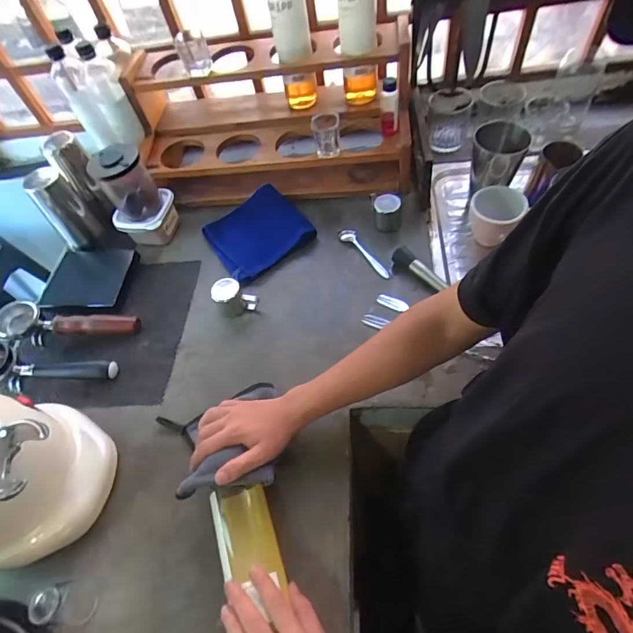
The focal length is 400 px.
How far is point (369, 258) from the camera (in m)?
0.71
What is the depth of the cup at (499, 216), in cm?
69.0
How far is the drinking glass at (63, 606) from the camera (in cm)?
46.4
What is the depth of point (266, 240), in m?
0.74
